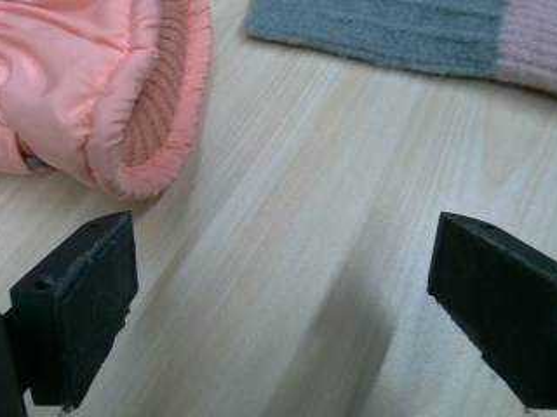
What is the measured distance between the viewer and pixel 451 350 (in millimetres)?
116

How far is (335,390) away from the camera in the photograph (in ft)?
0.352

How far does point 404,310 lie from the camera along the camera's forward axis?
0.119 meters

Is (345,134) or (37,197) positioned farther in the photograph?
(345,134)

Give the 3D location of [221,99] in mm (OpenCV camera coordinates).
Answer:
(-22, -41, 142)

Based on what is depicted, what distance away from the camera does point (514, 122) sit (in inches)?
6.03

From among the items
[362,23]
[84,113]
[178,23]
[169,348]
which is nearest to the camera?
[84,113]

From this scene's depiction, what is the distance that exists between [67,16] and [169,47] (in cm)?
3.5

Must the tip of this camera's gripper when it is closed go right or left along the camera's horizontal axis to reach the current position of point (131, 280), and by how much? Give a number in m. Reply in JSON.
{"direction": "left", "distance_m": 0.037}

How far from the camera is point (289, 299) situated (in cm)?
11.6

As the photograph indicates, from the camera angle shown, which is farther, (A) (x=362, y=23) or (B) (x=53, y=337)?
(A) (x=362, y=23)

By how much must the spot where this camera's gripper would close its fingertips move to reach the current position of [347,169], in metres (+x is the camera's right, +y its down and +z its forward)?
(0.023, -0.021, 0.022)

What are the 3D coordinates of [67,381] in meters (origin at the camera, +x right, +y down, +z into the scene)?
(-0.037, 0.030, 0.062)

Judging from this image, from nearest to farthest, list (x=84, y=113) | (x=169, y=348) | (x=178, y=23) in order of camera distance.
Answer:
(x=84, y=113) → (x=169, y=348) → (x=178, y=23)

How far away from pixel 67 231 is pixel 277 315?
0.071 metres

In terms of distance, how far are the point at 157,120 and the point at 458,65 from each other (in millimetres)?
119

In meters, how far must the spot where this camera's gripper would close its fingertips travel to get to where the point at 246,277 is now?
0.018

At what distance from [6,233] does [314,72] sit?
4.88 inches

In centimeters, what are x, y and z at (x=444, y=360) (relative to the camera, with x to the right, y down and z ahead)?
(4.9, 4.5, 11.4)

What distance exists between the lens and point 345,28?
153 millimetres

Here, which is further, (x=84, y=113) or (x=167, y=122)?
(x=167, y=122)

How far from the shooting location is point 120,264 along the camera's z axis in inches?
3.23

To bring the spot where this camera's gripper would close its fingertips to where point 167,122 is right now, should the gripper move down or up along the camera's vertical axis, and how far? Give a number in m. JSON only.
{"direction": "up", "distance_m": 0.035}

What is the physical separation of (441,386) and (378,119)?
93mm

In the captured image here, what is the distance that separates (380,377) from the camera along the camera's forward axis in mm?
110

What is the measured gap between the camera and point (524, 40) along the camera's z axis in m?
0.156
